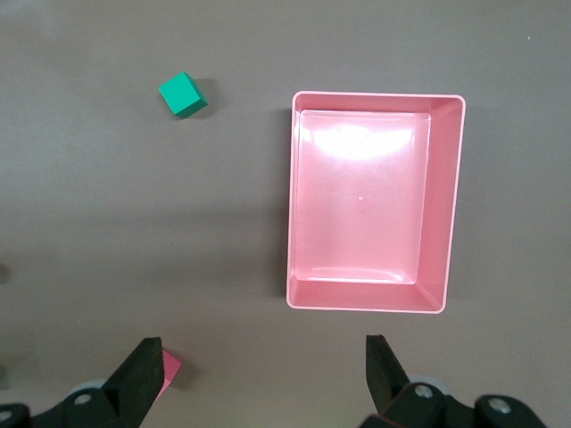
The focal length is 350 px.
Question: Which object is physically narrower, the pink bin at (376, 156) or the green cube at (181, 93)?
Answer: the green cube

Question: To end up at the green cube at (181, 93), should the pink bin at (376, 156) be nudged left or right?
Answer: left

